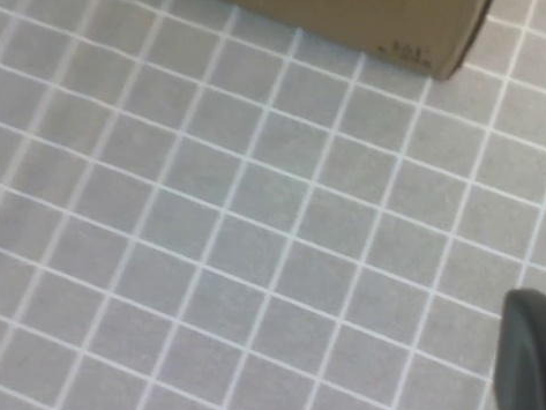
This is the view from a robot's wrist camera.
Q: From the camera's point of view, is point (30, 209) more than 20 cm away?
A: yes
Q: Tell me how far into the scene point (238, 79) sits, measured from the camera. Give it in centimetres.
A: 48.6 cm
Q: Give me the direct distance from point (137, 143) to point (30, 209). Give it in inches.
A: 3.3 in
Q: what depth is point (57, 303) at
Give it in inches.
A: 17.8 in
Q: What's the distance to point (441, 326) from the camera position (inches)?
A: 17.1 in
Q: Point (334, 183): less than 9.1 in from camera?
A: no
